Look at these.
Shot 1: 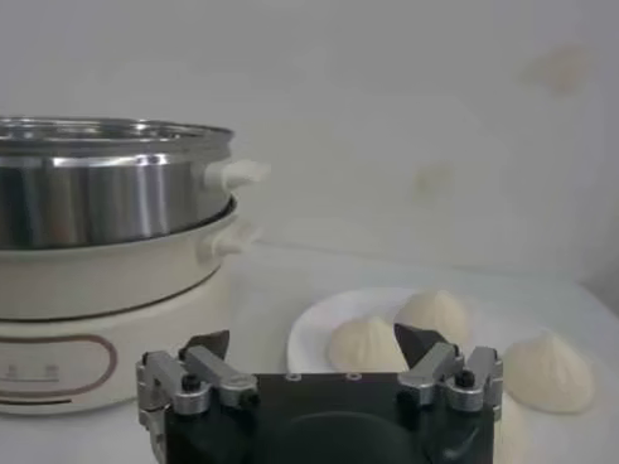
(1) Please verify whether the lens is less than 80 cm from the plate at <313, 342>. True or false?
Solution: True
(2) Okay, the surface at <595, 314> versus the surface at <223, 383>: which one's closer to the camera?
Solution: The surface at <223, 383>
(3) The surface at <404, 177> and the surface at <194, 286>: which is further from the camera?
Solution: The surface at <404, 177>
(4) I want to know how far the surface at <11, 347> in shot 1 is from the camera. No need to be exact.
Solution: About 30 cm
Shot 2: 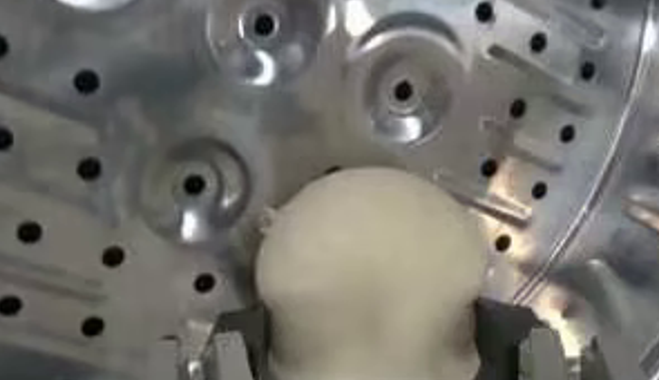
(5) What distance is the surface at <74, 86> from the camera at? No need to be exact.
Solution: About 20 cm
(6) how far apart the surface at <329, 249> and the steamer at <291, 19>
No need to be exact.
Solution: About 7 cm
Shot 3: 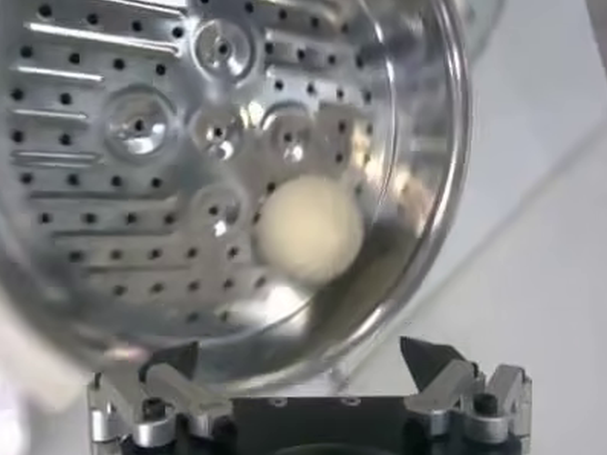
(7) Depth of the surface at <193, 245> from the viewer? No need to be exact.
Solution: About 33 cm
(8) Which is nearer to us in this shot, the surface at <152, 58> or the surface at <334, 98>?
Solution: The surface at <152, 58>
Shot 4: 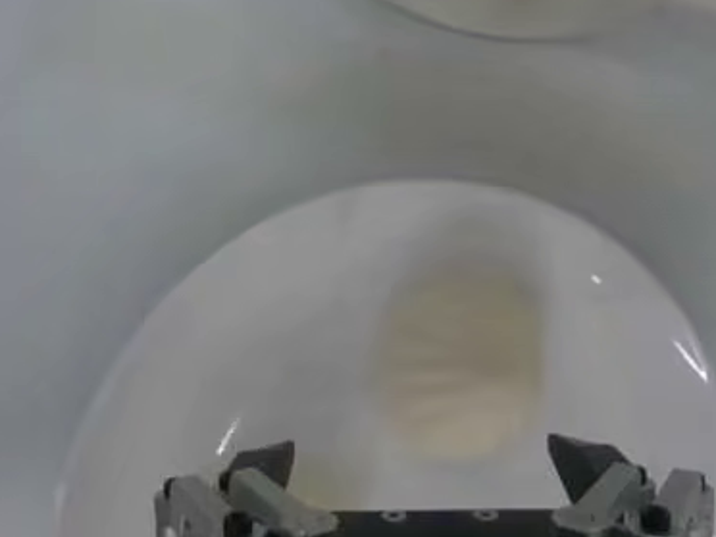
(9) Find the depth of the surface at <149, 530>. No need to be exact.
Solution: About 26 cm
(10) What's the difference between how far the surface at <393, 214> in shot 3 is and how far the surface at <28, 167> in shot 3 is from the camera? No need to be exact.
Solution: About 9 cm
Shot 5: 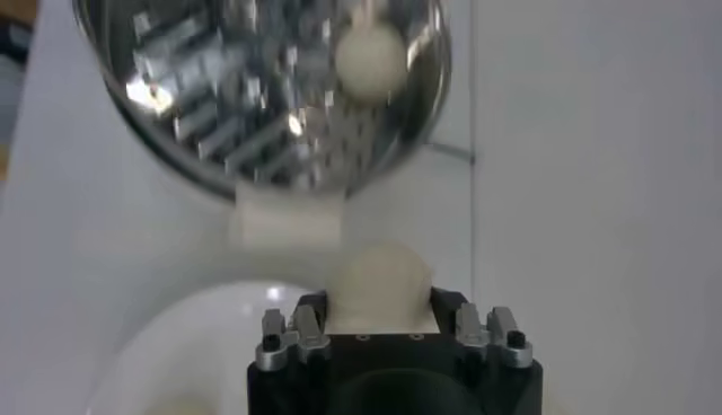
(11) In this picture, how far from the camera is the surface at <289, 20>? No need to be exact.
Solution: About 37 cm
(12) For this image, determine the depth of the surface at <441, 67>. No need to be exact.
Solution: About 34 cm
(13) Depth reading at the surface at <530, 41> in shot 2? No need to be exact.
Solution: About 25 cm
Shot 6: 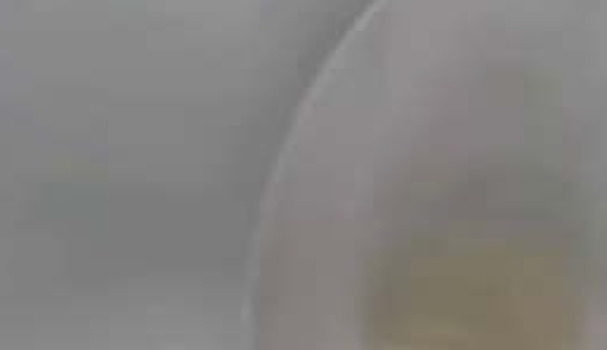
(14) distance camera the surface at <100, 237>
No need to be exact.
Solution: About 28 cm
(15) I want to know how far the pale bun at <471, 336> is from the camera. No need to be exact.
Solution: About 28 cm
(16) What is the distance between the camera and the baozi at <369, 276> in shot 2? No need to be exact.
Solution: About 23 cm
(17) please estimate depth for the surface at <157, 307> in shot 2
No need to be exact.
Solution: About 23 cm
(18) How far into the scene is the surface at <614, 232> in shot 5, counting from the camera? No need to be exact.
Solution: About 64 cm
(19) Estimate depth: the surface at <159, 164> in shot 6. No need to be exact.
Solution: About 28 cm
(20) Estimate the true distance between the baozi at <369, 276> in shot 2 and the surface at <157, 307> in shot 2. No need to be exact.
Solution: About 7 cm
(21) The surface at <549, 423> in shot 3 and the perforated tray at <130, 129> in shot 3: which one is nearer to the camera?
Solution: The perforated tray at <130, 129> in shot 3
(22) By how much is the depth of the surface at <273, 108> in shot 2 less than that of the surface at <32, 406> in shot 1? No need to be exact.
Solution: 9 cm
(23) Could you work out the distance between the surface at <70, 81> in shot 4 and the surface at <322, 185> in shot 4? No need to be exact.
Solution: About 11 cm
